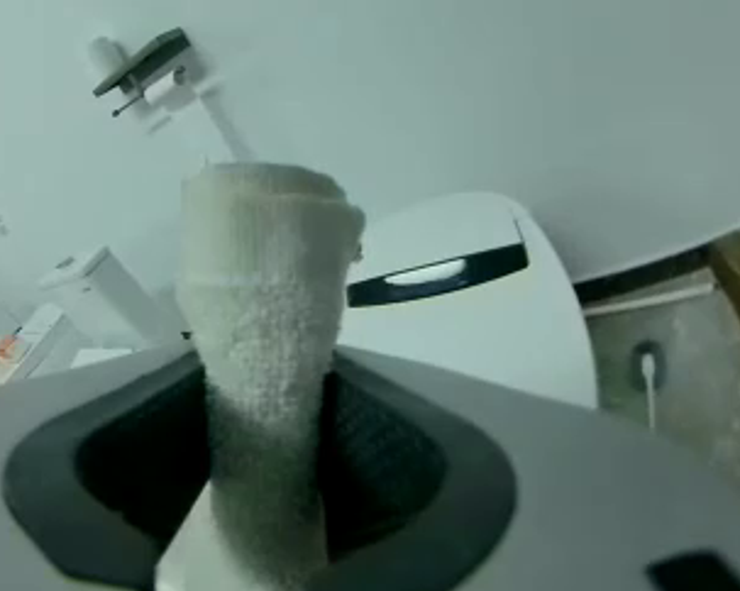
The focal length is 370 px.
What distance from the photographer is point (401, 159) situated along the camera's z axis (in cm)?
78.1

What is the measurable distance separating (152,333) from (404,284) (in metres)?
0.822

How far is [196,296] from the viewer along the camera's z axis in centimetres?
8.6

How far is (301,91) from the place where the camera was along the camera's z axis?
68.3 centimetres

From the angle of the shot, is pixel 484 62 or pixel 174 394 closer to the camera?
pixel 174 394

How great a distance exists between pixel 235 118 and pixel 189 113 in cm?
11.3

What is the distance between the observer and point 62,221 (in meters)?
1.198

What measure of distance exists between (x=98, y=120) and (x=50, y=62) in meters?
0.251

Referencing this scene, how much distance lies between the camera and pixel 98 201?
3.465 ft

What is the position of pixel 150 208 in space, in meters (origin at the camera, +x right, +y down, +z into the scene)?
(-0.701, -0.248, 1.028)

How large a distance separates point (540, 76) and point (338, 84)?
0.398 metres

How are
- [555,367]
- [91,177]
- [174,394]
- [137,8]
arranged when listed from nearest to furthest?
1. [174,394]
2. [555,367]
3. [137,8]
4. [91,177]

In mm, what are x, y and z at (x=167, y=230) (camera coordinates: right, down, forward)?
(-662, -186, 1090)

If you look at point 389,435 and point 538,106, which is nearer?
point 389,435

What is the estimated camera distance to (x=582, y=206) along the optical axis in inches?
31.94

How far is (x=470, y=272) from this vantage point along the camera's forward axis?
1.918 ft

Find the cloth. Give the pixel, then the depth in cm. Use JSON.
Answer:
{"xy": [264, 282], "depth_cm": 8.3}

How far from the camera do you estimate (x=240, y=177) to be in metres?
0.082
